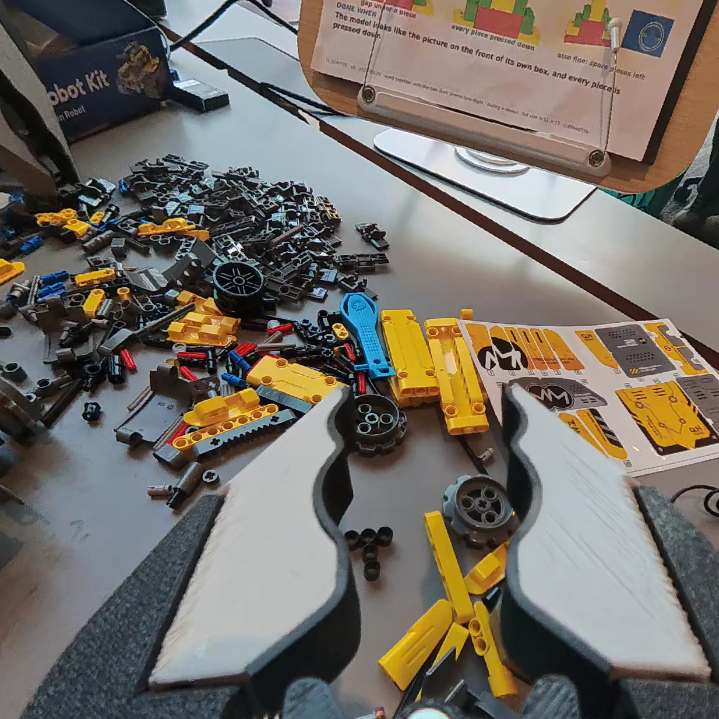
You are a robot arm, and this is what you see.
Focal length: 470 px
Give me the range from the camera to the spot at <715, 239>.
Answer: 182.4 centimeters
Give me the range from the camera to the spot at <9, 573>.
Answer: 21.2 centimeters
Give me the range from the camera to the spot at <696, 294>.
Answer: 38.0 centimeters
